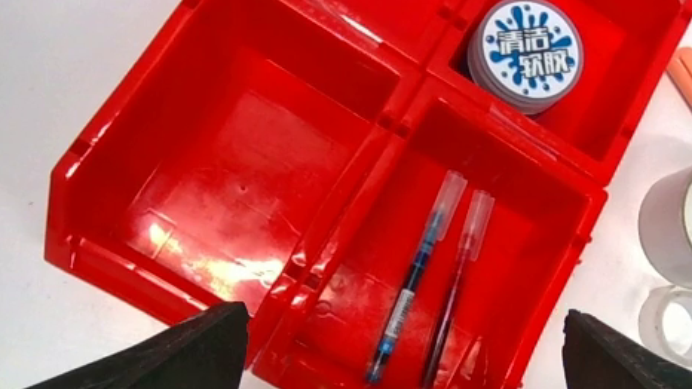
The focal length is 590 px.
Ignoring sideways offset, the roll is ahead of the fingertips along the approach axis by 210 mm.
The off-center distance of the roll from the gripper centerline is 61 mm right.
